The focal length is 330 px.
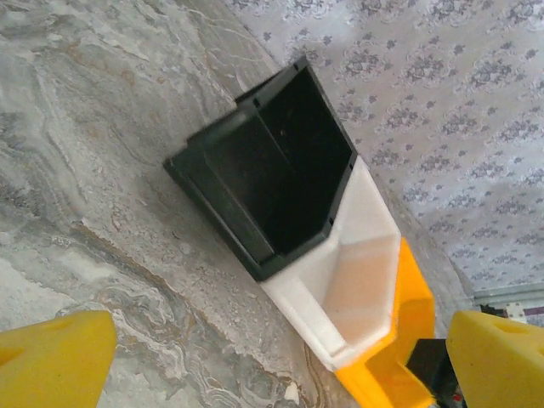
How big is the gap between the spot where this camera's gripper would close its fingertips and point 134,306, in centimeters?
19.3

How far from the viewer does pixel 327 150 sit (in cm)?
36.6

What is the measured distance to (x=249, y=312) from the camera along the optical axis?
32.2 centimetres

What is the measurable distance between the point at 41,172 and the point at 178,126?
0.436ft

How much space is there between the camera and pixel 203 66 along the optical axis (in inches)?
15.15

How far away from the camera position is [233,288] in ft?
1.042

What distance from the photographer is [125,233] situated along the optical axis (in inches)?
10.26

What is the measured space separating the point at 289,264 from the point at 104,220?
0.478 feet

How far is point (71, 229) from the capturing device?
23.4 centimetres

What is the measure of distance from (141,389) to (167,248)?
0.106 m

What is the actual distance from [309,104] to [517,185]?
1.528 ft

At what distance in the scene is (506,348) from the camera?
0.230 feet

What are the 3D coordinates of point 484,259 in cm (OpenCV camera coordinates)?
(48.1, 12.8, 76.5)

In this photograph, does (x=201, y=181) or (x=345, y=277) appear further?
(x=345, y=277)

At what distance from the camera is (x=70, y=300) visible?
0.722ft

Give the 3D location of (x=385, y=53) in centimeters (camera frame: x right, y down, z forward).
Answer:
(15.3, -21.0, 46.2)

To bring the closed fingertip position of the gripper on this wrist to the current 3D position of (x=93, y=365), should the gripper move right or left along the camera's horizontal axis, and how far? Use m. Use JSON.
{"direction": "left", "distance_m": 0.048}

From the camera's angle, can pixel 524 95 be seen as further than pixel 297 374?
Yes

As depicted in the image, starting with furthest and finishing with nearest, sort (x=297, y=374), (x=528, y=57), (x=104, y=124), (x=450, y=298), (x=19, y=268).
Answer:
(x=450, y=298) → (x=528, y=57) → (x=297, y=374) → (x=104, y=124) → (x=19, y=268)

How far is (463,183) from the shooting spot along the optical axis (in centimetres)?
60.7

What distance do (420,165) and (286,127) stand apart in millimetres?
337

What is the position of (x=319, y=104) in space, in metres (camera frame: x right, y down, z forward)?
(0.044, -0.101, 0.338)

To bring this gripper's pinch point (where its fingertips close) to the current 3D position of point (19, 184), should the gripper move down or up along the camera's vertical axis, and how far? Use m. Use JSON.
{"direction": "up", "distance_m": 0.049}

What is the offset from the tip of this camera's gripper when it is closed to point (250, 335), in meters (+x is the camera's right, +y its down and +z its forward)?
(-0.026, 0.088, 0.221)

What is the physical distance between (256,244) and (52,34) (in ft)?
0.781

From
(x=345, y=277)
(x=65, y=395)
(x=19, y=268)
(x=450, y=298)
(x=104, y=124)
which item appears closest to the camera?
(x=65, y=395)

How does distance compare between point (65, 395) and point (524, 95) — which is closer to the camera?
point (65, 395)
